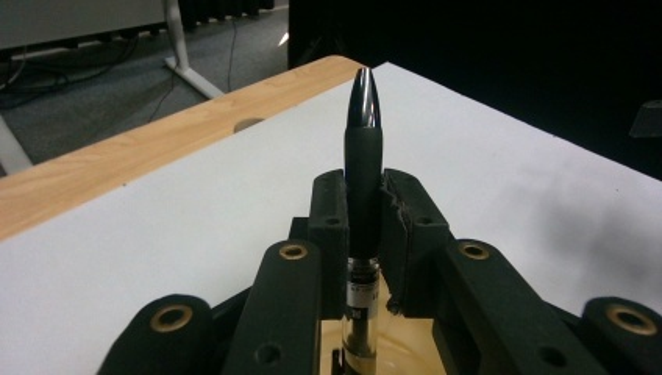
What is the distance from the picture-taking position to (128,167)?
32.5cm

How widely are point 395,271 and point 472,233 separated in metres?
0.234

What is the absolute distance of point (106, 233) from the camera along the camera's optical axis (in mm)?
246

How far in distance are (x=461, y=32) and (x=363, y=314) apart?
0.868 m

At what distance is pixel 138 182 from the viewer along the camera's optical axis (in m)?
0.286

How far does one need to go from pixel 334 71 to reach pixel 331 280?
491 mm

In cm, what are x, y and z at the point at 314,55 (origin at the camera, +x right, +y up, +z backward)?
(-7.1, 57.0, -145.5)

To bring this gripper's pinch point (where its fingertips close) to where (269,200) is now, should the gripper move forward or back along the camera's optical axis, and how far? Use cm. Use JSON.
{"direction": "forward", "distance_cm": 17.5}

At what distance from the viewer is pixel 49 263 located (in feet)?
0.735

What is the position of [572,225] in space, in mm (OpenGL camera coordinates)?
(222, -34, -309)

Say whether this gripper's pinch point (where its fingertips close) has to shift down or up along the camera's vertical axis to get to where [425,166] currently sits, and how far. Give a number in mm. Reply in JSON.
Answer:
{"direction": "up", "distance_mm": 30}

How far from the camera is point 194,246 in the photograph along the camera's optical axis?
24.7 cm

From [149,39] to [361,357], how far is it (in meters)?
2.271

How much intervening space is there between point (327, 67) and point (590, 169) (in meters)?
0.373

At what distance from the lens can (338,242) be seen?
0.075m

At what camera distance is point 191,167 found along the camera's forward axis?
30.6 centimetres

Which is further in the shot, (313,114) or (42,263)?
(313,114)

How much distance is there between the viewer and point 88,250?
234 millimetres

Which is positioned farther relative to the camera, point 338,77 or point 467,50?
point 467,50

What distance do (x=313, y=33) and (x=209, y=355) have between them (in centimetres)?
151.4

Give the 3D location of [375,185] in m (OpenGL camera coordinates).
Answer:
(0.012, 0.001, -0.095)

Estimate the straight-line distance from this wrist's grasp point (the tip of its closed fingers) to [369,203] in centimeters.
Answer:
1.7

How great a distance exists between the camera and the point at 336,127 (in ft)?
1.248

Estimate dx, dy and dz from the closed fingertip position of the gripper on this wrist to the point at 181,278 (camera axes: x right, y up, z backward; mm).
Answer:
(-110, -54, -114)

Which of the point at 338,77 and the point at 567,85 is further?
the point at 567,85

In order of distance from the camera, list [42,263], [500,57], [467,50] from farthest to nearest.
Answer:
1. [467,50]
2. [500,57]
3. [42,263]

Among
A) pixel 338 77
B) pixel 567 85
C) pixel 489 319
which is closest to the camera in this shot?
pixel 489 319
